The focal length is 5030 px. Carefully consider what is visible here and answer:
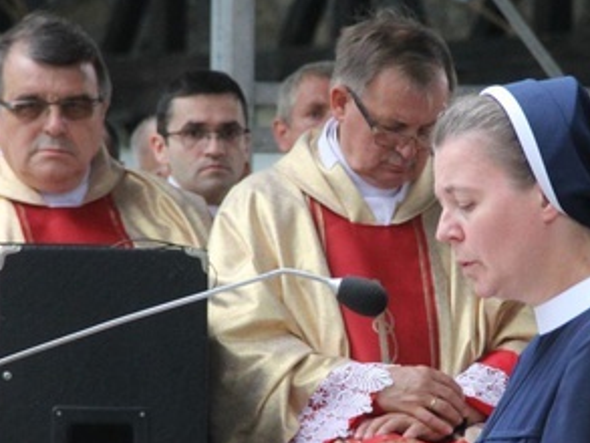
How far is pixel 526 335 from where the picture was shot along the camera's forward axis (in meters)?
12.1

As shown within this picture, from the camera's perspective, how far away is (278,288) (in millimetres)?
11806

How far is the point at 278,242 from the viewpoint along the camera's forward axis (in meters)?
12.0

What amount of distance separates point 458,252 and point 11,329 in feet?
11.8

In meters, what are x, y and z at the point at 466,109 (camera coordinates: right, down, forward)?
(0.22, -0.15, 6.55)

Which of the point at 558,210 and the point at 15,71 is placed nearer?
the point at 558,210

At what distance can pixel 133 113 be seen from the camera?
88.4 feet

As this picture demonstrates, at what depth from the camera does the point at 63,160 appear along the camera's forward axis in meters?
12.3

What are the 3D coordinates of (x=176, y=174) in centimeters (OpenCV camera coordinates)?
(-34, -14, 1455)

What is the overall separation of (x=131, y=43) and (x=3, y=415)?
1768cm

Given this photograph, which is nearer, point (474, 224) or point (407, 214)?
point (474, 224)

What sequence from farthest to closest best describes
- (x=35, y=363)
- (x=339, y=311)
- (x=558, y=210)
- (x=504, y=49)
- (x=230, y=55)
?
(x=504, y=49)
(x=230, y=55)
(x=339, y=311)
(x=35, y=363)
(x=558, y=210)

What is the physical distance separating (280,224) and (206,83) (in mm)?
2272

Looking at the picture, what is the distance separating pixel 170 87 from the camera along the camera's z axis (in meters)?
14.6

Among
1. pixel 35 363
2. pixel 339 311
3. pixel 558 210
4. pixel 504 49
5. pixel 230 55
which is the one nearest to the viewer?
pixel 558 210

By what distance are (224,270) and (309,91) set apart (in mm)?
2904

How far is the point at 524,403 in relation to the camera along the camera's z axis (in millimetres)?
6474

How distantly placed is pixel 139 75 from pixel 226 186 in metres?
12.3

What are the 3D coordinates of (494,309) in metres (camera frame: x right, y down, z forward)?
(0.48, 0.21, 12.20)

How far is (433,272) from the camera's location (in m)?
12.2

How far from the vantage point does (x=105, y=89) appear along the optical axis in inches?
484

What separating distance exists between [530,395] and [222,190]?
8.12 m

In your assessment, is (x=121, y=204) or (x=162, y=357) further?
(x=121, y=204)
